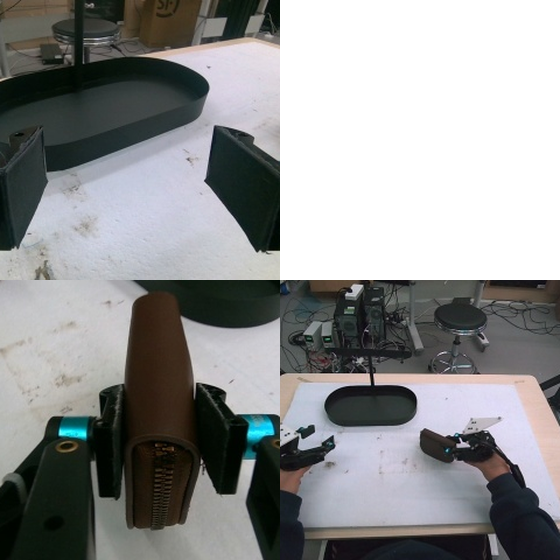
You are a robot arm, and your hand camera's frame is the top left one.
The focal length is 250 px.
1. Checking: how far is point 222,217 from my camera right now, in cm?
21.1 centimetres
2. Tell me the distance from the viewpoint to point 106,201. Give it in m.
0.206 metres
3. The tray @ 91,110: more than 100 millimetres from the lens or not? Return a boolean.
True
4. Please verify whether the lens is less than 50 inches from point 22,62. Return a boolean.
False
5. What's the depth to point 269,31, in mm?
3629 millimetres
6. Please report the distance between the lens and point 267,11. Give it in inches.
141.2 inches
